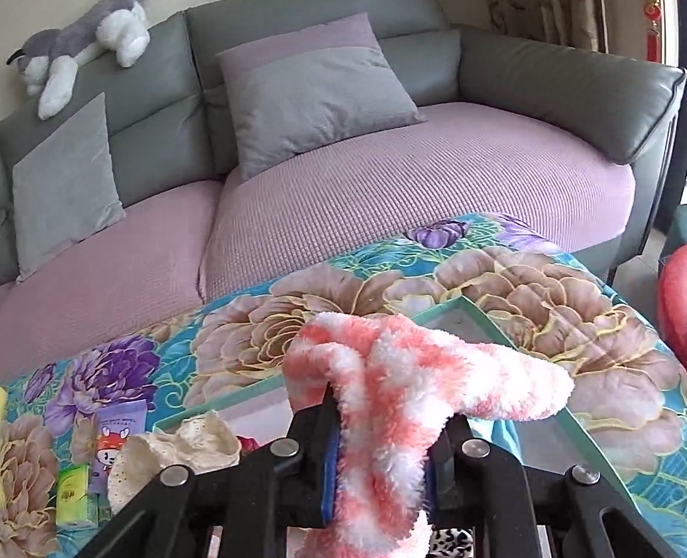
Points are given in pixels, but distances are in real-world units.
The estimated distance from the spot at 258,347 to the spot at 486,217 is 12.3 in.
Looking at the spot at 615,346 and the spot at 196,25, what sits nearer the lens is the spot at 615,346.
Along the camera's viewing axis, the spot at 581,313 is 10.5 in out.
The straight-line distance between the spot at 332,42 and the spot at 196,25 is 17.8 in.
